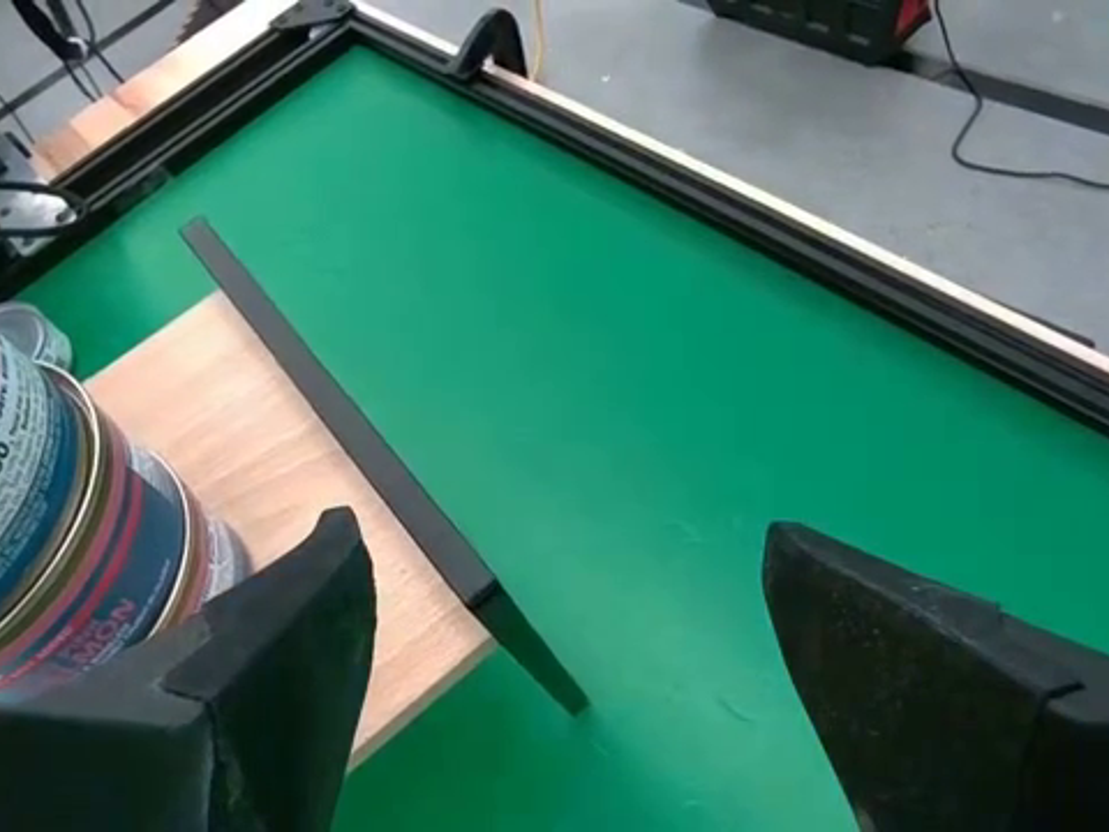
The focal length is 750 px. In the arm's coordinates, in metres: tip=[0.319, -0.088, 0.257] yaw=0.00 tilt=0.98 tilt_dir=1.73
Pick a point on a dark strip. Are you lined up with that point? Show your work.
Dark strip: at (363, 451)
Spot straight below the gripper: (673, 800)
Error right in the image ≈ -0.074 m
Error up in the image ≈ 0.073 m
Image right, in the arm's axes = (cos(yaw), sin(yaw)) = (cos(0.00), sin(0.00)) = (1.000, 0.000)
Image up, in the arm's axes = (-sin(yaw), cos(yaw)) = (0.000, 1.000)
Move = error right · image right + error up · image up = -0.074 · (1.000, 0.000) + 0.073 · (0.000, 1.000) = (-0.074, 0.073) m
New position = tip + move = (0.319, -0.088) + (-0.074, 0.073) = (0.245, -0.015) m
Length of the move = √((-0.074)² + 0.073²) = 0.104 m
Lined up (within 0.02 m)? 0.104 ≥ 0.02, so no
